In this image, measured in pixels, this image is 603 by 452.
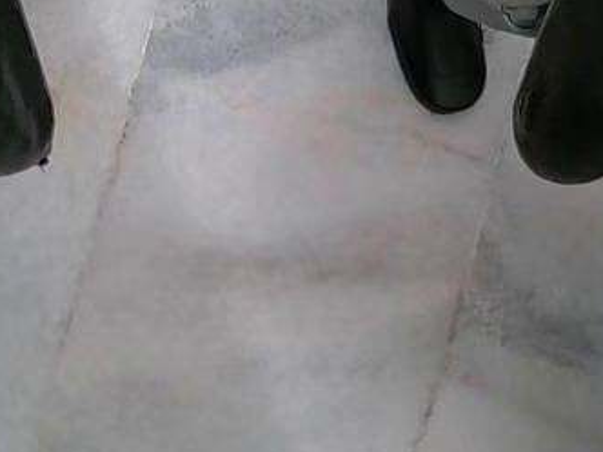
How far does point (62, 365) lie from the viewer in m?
0.62

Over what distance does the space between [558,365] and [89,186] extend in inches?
16.65

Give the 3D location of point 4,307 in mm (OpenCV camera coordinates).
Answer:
(-260, 71, 618)

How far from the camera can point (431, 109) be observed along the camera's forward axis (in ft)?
1.98

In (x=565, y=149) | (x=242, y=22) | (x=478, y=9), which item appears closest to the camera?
(x=565, y=149)

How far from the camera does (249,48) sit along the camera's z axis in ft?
1.98

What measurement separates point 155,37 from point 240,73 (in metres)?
0.08

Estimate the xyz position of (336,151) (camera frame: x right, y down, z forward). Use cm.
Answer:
(2.8, -6.3, 60.7)

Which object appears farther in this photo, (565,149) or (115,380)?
(115,380)

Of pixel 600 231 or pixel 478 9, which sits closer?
pixel 478 9

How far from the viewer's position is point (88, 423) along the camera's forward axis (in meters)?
0.62

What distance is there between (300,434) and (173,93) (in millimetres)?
307

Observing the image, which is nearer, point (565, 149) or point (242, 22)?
point (565, 149)

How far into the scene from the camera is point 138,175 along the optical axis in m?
0.61

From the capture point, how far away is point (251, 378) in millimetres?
613

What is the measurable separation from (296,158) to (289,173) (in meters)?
0.01

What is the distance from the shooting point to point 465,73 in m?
0.59

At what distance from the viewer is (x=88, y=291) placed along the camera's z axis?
617mm

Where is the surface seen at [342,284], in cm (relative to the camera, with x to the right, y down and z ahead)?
(3.3, 4.9, 61.0)

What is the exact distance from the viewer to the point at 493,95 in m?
0.60

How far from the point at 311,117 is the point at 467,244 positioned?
0.17 metres

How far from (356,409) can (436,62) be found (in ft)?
0.97

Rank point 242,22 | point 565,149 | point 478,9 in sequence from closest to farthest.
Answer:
point 565,149 → point 478,9 → point 242,22
